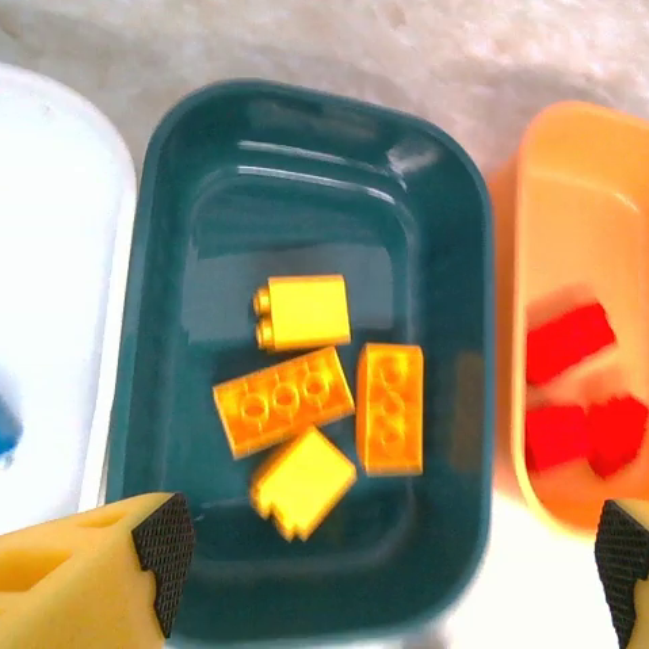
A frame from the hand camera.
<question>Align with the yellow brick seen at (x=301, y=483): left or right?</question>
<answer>Left.</answer>
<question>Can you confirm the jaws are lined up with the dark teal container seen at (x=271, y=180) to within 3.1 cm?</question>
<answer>No.</answer>
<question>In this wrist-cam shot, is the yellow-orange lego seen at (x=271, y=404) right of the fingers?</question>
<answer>No.</answer>
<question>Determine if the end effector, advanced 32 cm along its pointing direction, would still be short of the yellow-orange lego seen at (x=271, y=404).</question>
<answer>No.</answer>
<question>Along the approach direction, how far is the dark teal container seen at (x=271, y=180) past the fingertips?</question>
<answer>~23.3 cm.</answer>
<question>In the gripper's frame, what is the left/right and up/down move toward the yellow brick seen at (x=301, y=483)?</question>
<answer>4.4 cm left, 10.5 cm down.</answer>
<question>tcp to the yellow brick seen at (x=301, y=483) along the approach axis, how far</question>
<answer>~12.5 cm.</answer>
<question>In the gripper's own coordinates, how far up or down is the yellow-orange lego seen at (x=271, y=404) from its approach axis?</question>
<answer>7.7 cm down.</answer>
